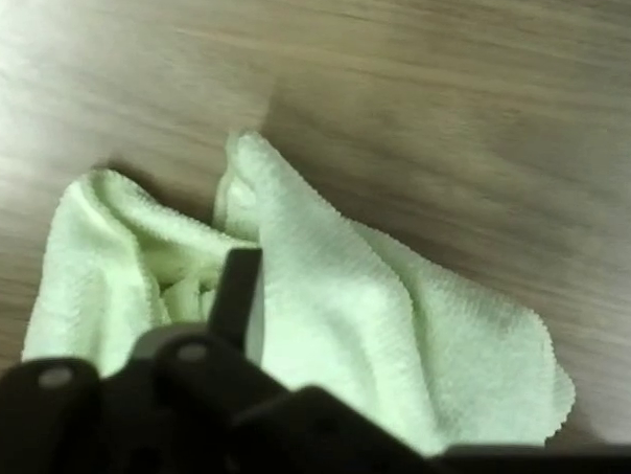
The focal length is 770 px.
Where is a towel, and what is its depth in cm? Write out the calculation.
Position in the image: (427, 351)
Opposite edges: (52, 225), (551, 343)
Size in the image = √((551 − 52)² + (343 − 225)²) = 513 px
Real size ≈ 17.6 cm
Distance from the camera = focal length × real size ÷ size in the image = 770 × 17.6 ÷ 513 = 26.4 cm
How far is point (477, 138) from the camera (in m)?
0.295
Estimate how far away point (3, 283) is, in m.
0.295
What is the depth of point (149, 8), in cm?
27.5
